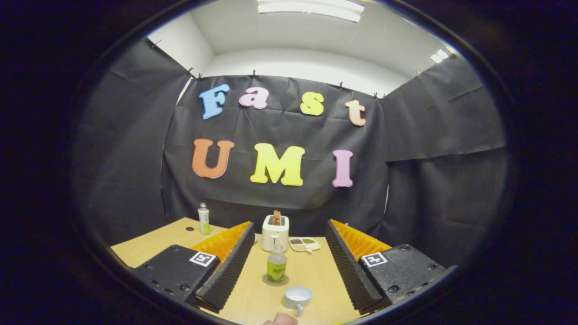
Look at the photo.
the toaster at pixel x=275, y=232 camera depth - 57.5 cm
pixel x=185, y=158 distance to camera - 80.9 cm
point-to-point distance the small snack tray at pixel x=304, y=244–the spare bottle at pixel x=204, y=219 - 55.1 cm
distant one of pixel x=287, y=237, pixel x=365, y=177 - Pixel x=365, y=177
real distance pixel x=365, y=177 to the toaster at pixel x=275, y=232 - 81.3 cm
lens-to-small snack tray at pixel x=304, y=244 distance - 67.2 cm
depth of the spare bottle at pixel x=204, y=219 - 60.3 cm
